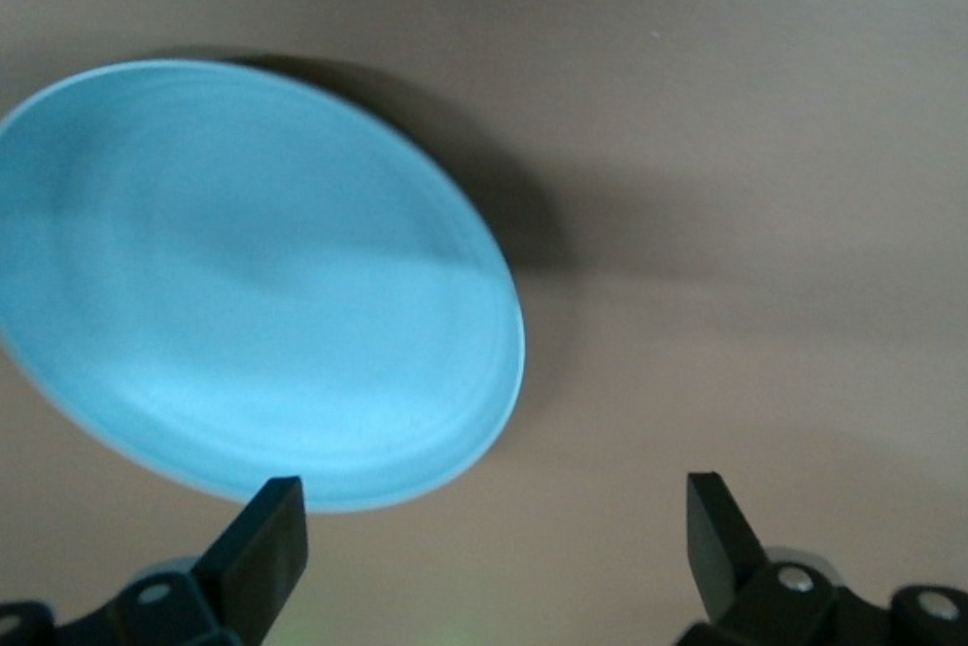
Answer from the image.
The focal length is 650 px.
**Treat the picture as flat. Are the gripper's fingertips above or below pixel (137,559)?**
The gripper's fingertips appear above pixel (137,559) in the picture.

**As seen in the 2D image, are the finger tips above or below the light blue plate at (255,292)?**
In the 2D image, the finger tips are below the light blue plate at (255,292).

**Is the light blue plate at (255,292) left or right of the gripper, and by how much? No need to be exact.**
Around 10 cm to the left.

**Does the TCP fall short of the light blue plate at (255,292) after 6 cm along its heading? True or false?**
True

